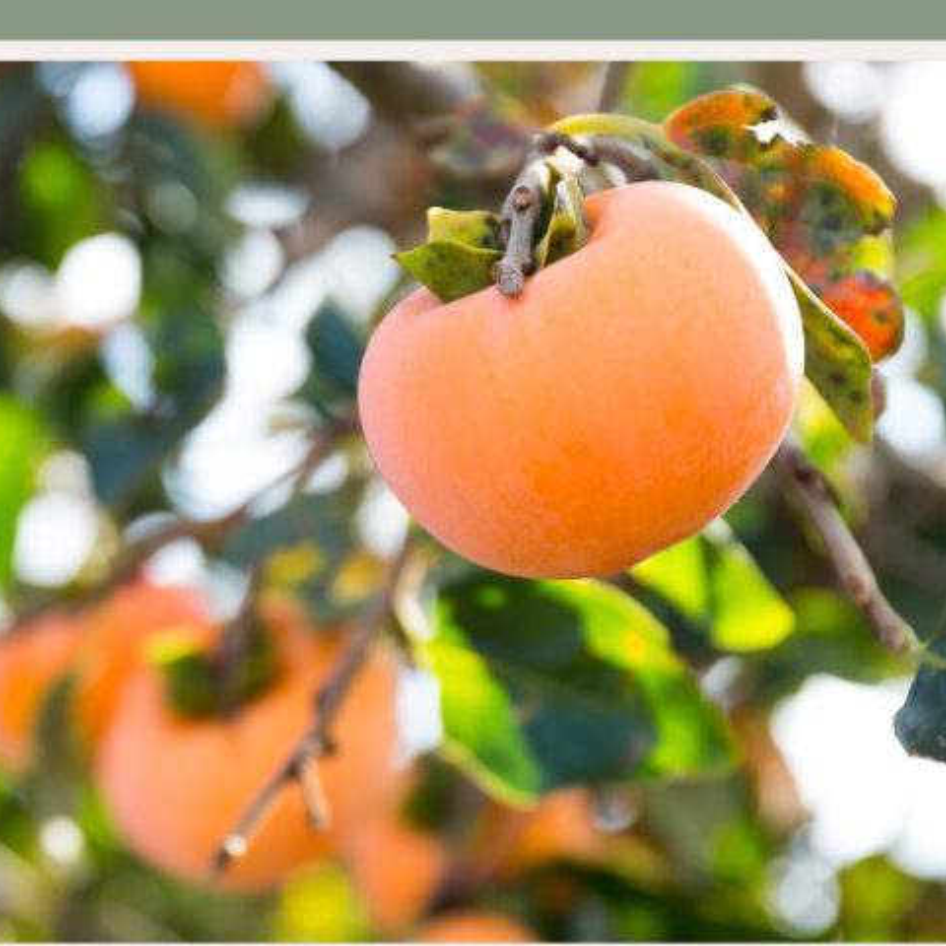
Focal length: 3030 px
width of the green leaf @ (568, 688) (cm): 4.9
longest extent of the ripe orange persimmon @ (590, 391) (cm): 6.9
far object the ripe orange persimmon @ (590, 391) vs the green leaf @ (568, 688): green leaf
